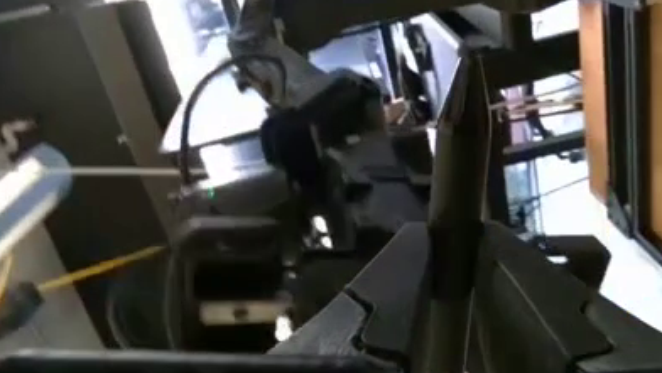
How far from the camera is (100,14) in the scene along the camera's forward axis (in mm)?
3296

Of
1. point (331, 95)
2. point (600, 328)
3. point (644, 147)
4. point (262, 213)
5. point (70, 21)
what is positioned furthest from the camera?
point (70, 21)

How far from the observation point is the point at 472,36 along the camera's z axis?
0.998m

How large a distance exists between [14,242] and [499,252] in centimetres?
225.4

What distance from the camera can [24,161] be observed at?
2.278m

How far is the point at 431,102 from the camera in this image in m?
1.291

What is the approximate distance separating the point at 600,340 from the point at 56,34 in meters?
3.751

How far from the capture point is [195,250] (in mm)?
217

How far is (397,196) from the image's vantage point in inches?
10.64

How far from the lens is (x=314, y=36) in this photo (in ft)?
1.816

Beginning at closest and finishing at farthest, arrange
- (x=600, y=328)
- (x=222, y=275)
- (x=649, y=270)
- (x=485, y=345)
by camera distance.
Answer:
1. (x=600, y=328)
2. (x=485, y=345)
3. (x=222, y=275)
4. (x=649, y=270)

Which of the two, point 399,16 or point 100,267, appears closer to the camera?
point 399,16

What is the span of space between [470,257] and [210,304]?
14.2 centimetres

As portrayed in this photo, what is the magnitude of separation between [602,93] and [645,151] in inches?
4.36

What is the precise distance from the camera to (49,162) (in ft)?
7.696

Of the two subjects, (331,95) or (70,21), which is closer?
(331,95)

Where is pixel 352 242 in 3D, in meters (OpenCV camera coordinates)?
(0.011, 0.026, 0.265)

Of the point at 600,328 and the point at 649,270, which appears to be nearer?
the point at 600,328

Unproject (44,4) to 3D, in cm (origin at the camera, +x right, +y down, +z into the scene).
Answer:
(-161.0, -104.1, 325.1)

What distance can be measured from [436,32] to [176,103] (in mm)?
2795

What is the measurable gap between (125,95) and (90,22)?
462 millimetres

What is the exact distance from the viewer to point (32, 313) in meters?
3.148

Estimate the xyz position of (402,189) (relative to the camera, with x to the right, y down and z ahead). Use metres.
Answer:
(0.037, 0.002, 0.276)
